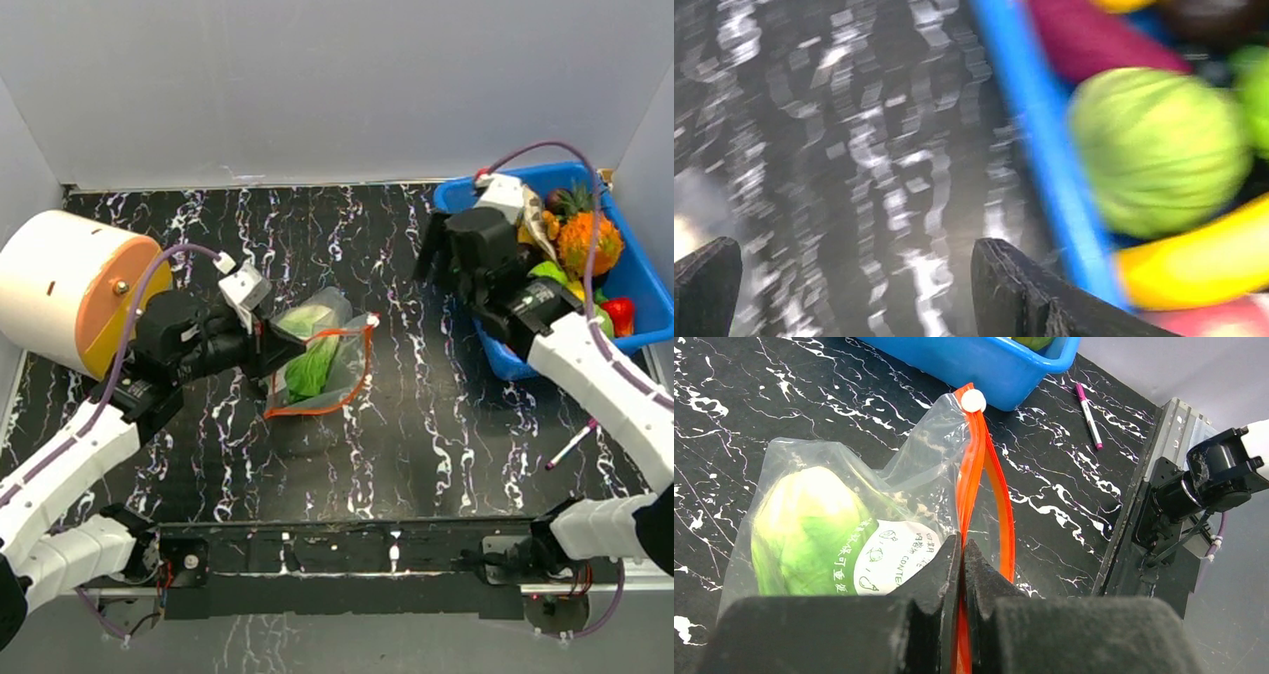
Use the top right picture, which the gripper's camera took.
Operator: Find the real distance, not the image one, between pixel (992, 168) and the yellow banana seen at (1264, 230). I need it in cm.
Robot: 17.2cm.
Operator: Using depth, how far is pixel (796, 258) from pixel (947, 191) (cm)?
Robot: 12.3cm.
Operator: does pixel (947, 191) sit closer to the lens than the yellow banana seen at (1264, 230) does
Robot: No.
Operator: Is distance camera to pixel (856, 107) smaller than 60cm?
Robot: Yes.
Operator: Give me the depth of pixel (861, 10). I need it in cm.
Robot: 42.7cm.
Operator: Guess how far pixel (1223, 214) is from the lens. I need it in cm.
Robot: 31.8cm.
Operator: Distance between pixel (861, 10) and pixel (1038, 203) please
I need it in cm.
Robot: 20.5cm.
Operator: Please tell me the depth of pixel (796, 258) as seen from the camera. I need it in cm.
Robot: 38.4cm.
